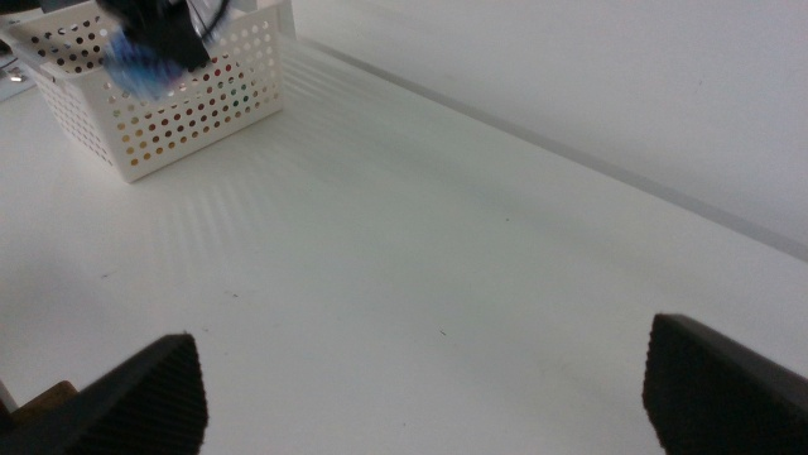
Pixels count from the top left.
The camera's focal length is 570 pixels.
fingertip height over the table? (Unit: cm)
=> 29.5
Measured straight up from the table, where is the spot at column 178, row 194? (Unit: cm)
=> 0.0
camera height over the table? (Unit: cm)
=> 39.9
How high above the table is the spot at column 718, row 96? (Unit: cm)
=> 10.4
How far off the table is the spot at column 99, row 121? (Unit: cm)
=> 8.6
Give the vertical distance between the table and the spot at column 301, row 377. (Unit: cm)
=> 0.0
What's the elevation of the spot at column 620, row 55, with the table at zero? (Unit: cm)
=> 11.5
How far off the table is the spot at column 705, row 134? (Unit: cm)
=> 6.1
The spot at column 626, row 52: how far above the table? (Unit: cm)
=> 12.0
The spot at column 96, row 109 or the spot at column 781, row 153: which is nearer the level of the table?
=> spot at column 781, row 153
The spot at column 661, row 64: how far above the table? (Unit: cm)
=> 11.8
